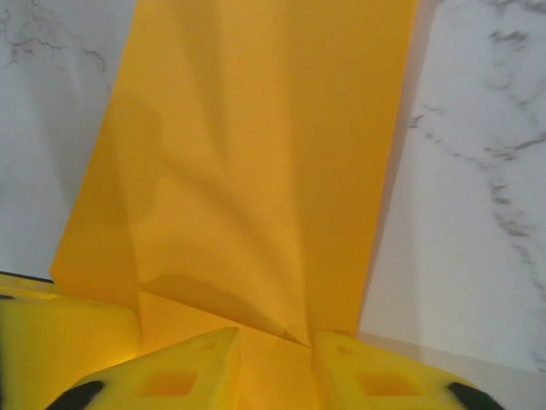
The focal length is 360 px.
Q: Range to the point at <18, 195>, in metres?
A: 0.171
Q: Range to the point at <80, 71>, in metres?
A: 0.149
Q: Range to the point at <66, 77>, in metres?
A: 0.154
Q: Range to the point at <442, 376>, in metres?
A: 0.065
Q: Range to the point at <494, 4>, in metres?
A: 0.077
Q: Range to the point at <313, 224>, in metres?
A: 0.095
